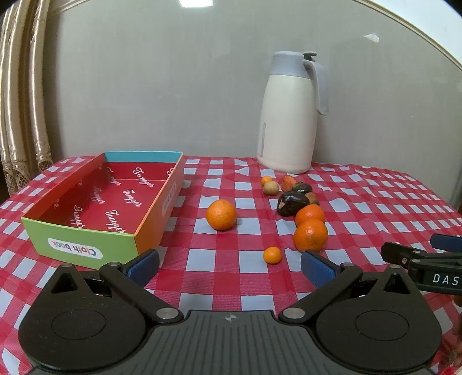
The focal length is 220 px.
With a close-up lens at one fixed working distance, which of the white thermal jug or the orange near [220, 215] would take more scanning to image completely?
the white thermal jug
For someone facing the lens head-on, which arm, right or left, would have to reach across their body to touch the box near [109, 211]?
left
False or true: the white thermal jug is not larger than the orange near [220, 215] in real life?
false
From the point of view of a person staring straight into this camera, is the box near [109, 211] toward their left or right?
right
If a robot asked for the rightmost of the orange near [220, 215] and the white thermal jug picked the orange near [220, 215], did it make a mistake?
yes
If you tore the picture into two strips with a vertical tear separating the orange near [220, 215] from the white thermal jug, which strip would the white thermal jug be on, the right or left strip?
right
